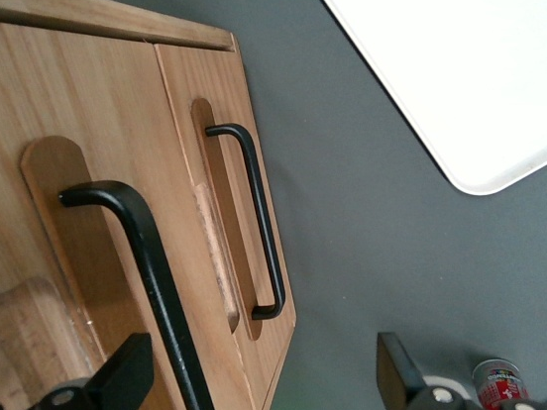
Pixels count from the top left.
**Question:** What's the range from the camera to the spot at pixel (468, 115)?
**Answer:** 35.8cm

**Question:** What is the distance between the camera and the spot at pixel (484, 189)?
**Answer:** 37.2cm

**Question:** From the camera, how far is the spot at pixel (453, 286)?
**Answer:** 42.2cm

